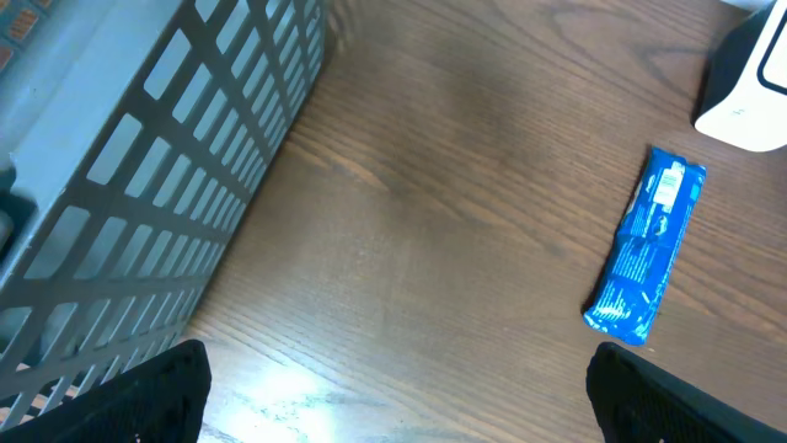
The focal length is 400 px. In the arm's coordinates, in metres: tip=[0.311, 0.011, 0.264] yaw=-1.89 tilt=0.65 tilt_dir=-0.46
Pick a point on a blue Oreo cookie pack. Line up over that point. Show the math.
Blue Oreo cookie pack: at (648, 238)
Spot straight below the gripper: (363, 315)
Gap right in the picture ≈ 0.263 m
Gap up in the picture ≈ 0.072 m
Picture right, in the arm's axes = (cos(yaw), sin(yaw)) = (cos(-1.89), sin(-1.89)) = (-0.314, -0.949)
Picture up, in the arm's axes = (-sin(yaw), cos(yaw)) = (0.949, -0.314)
Move = gap right × picture right + gap up × picture up = 0.263 × (-0.314, -0.949) + 0.072 × (0.949, -0.314) = (-0.014, -0.272) m
Target = tip + move = (0.311, 0.011) + (-0.014, -0.272) = (0.297, -0.261) m
Distance to move = √((-0.014)² + (-0.272)²) = 0.272 m
Lined up before moving (within 0.02 m)? 0.272 ≥ 0.02, so no
